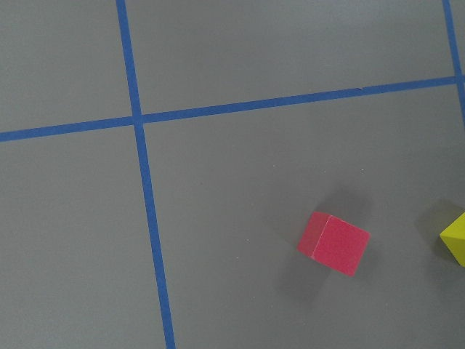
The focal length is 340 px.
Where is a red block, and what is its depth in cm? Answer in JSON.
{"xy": [331, 241], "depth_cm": 34.8}
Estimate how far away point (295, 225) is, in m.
0.396
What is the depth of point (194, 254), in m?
0.382
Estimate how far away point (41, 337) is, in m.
0.362
